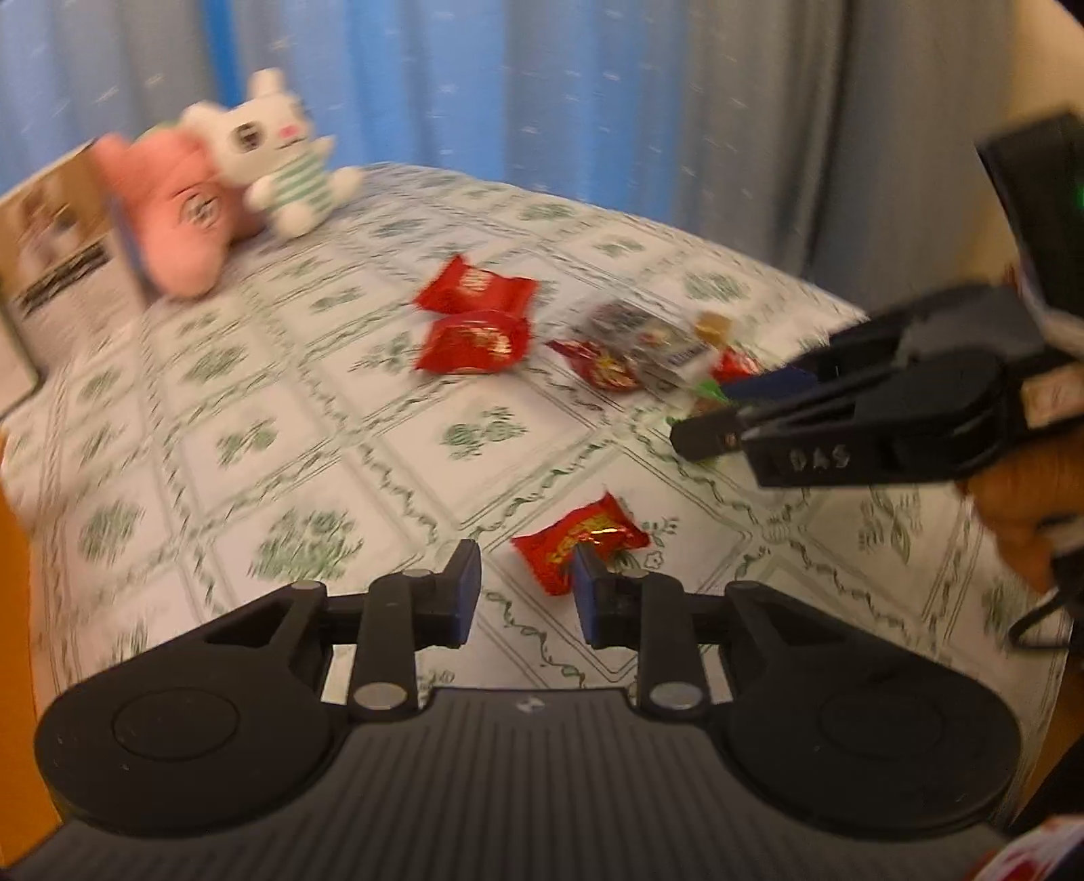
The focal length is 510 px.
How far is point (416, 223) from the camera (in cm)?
43.2
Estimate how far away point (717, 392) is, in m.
0.232
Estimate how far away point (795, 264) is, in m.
1.116
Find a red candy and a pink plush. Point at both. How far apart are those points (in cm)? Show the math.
Red candy: at (483, 341), depth: about 25.9 cm
Pink plush: at (186, 218), depth: about 36.6 cm
Difference across the image: about 33.6 cm
Depth difference = 36.6 - 25.9 = 10.7 cm
Distance = sqrt(difference across the image^2 + depth difference^2) = sqrt(33.6^2 + 10.7^2) = 35.3 cm
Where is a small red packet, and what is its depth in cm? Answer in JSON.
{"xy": [603, 524], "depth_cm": 19.1}
